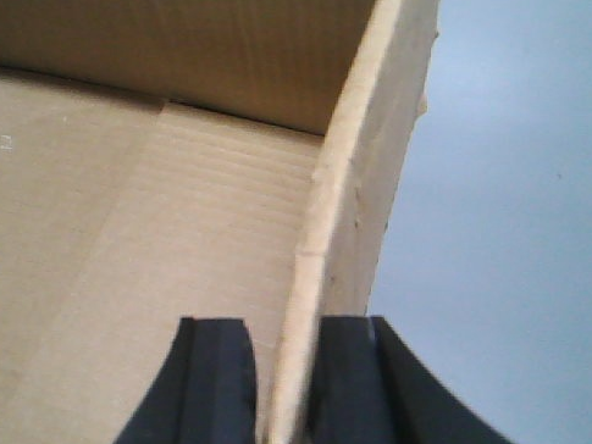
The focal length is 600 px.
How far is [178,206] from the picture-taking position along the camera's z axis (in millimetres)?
322

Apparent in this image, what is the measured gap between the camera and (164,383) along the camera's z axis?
0.283 ft

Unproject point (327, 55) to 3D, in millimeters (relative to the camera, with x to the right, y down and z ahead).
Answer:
(15, -77, 278)

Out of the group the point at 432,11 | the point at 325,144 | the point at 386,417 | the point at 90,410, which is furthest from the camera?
the point at 90,410

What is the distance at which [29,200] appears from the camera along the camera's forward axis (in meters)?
0.33

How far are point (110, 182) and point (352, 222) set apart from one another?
240 millimetres

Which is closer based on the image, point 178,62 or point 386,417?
point 386,417

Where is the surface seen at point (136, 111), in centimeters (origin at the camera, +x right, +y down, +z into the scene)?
(-9.4, -6.5, 34.8)

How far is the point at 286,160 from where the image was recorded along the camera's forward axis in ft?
1.08

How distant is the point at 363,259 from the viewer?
0.17m

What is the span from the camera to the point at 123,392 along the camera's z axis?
0.27 m

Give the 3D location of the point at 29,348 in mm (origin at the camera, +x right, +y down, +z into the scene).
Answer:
(-126, 60, 288)

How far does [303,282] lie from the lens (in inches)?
3.85

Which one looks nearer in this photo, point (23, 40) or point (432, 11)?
point (432, 11)

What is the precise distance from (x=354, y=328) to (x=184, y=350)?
0.03 meters

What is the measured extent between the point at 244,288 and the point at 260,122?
101 mm

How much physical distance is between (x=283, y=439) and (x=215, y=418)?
13mm

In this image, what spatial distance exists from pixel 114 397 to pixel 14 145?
167mm

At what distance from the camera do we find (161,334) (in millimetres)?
283

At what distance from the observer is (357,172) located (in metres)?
0.12

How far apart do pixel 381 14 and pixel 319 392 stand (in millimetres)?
78

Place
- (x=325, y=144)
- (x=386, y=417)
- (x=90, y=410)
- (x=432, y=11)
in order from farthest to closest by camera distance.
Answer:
(x=90, y=410) > (x=432, y=11) > (x=325, y=144) > (x=386, y=417)

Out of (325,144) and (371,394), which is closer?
(371,394)
